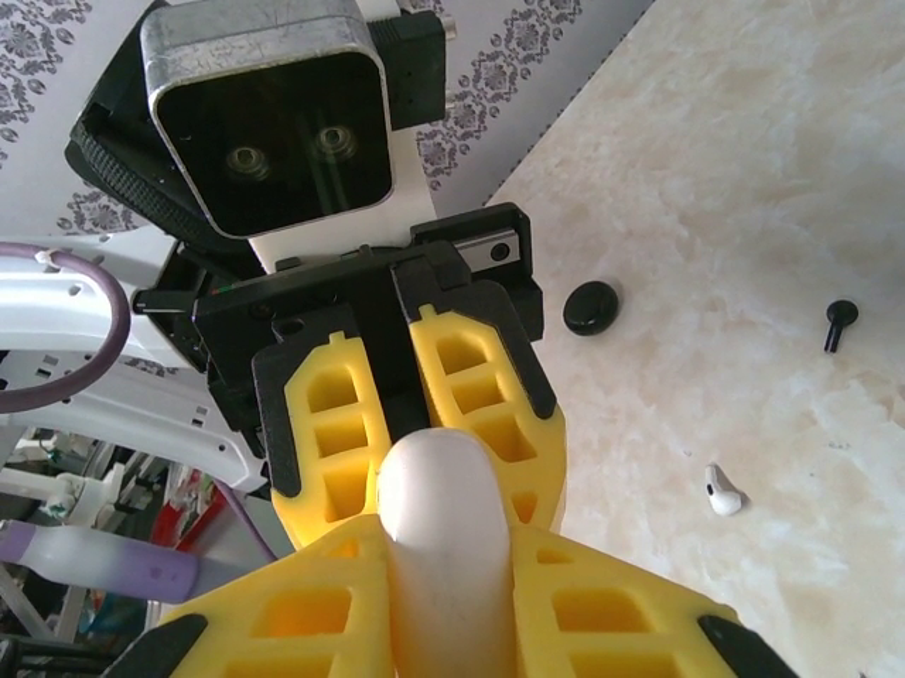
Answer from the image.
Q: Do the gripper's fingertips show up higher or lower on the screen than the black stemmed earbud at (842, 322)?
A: Lower.
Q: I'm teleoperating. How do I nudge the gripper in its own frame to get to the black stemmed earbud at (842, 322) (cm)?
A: 22.8 cm to the right, 5.6 cm down, 22.5 cm forward.
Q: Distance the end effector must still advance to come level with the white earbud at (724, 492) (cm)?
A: 18.8 cm.
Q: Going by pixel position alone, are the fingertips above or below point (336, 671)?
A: Above.
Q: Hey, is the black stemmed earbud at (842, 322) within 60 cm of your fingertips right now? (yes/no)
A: Yes.
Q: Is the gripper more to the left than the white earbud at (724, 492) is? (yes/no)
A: Yes.
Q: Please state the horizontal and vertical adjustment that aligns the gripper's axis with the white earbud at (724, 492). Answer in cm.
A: 16.2 cm to the right, 14.9 cm down.
